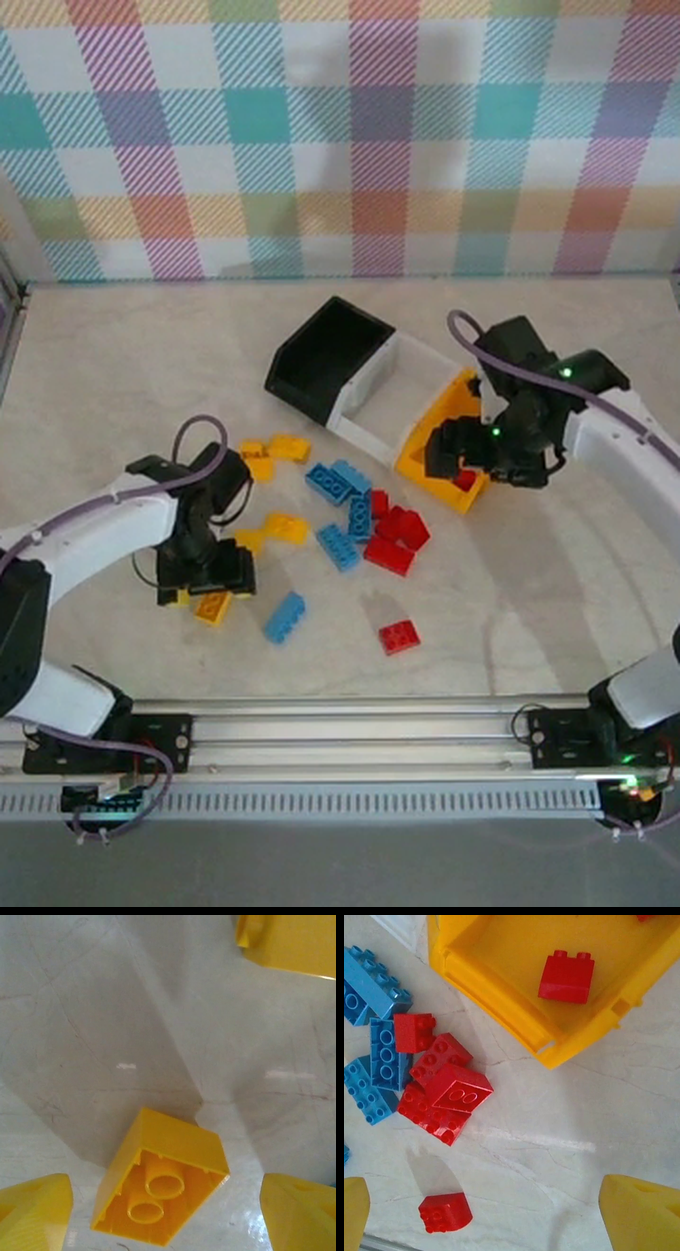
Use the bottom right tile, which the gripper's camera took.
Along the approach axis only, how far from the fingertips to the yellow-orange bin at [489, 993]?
13.0 centimetres
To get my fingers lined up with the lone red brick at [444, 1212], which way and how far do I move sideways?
3.6 centimetres left
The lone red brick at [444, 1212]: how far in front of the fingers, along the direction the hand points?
12.7 centimetres
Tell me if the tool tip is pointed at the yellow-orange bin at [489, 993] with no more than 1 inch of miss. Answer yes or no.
no
